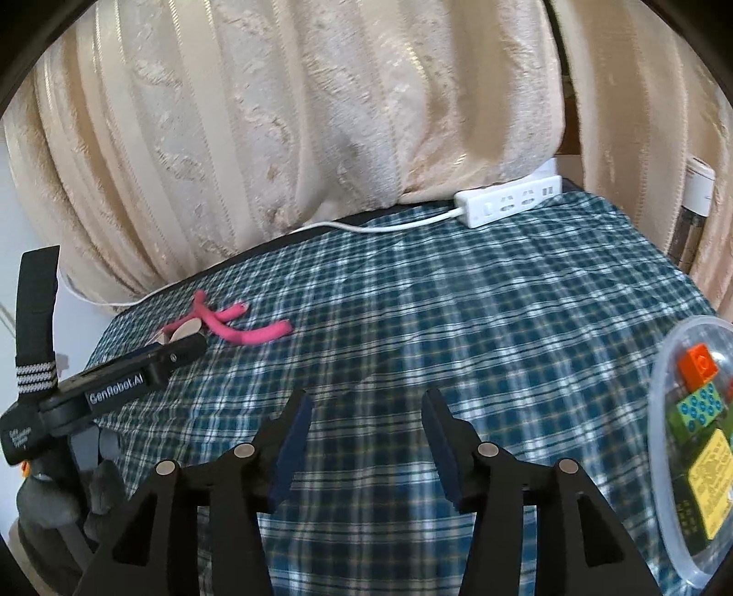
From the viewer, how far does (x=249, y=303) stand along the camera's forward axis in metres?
0.357

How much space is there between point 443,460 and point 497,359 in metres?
0.141

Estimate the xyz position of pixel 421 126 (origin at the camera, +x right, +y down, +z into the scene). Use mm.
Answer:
(73, -271, 317)

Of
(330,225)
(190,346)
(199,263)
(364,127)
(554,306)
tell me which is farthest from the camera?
(199,263)

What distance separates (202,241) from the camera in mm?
475

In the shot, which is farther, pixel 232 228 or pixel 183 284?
pixel 183 284

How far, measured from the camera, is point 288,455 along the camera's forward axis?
83 millimetres

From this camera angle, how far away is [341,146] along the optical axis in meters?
0.311

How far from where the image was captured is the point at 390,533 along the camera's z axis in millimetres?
136

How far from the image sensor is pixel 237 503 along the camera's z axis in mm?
54

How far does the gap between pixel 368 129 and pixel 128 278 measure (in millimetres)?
634

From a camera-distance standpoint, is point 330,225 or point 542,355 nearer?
point 542,355

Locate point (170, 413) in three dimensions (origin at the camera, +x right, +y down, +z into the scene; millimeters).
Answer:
(-227, 105, 254)

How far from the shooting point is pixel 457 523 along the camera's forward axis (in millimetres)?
129

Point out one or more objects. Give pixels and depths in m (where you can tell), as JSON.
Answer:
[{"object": "pink sticks", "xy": [262, 334], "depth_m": 0.289}, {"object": "clear plastic container", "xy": [687, 459]}, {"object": "white power strip", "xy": [509, 202], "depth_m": 0.324}, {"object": "cream curtain", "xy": [321, 115], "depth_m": 0.272}]

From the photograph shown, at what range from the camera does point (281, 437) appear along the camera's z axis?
3.37 inches

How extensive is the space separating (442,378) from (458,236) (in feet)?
0.681

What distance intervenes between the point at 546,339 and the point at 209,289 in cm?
50.5
